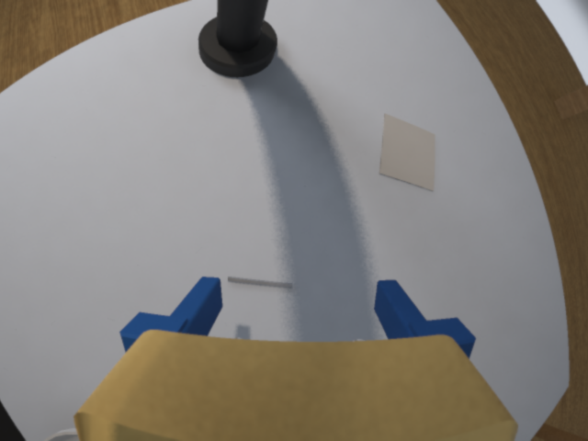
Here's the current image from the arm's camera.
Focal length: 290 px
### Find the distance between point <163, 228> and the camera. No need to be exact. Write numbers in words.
Ten inches

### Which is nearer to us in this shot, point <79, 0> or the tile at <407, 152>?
The tile at <407, 152>

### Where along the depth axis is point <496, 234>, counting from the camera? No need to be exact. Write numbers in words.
Fourteen inches

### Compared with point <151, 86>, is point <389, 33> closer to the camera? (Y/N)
N

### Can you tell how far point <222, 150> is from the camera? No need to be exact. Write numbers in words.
Eleven inches

